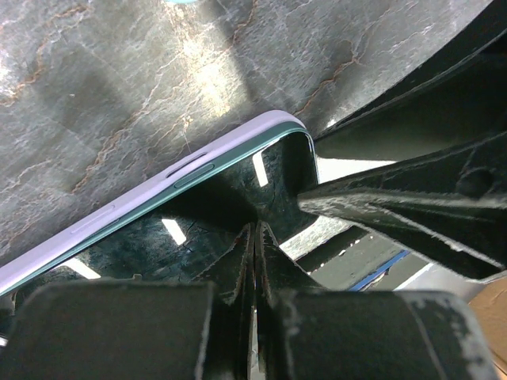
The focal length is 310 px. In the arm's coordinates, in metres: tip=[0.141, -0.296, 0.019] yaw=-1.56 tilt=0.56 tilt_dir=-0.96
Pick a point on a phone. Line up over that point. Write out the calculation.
Phone: pixel (263, 160)
Going straight down, the gripper lands at: (240, 212)
Offset right in the image ~ 0.004 m
Offset up in the image ~ 0.037 m
Image right, in the arm's axes = (cos(yaw), sin(yaw)) = (cos(-1.56), sin(-1.56)) = (0.011, -1.000)
Image up, in the arm's axes = (-sin(yaw), cos(yaw)) = (1.000, 0.011)
Move = offset right * image right + offset up * image up = 0.004 * (0.011, -1.000) + 0.037 * (1.000, 0.011) = (0.037, -0.004) m
Goal = tip + move = (0.141, -0.296) + (0.037, -0.004) = (0.178, -0.300) m
Length of the move = sqrt(0.037**2 + (-0.004)**2) = 0.037 m
Lined up before moving (within 0.02 m)? 0.037 >= 0.02, so no
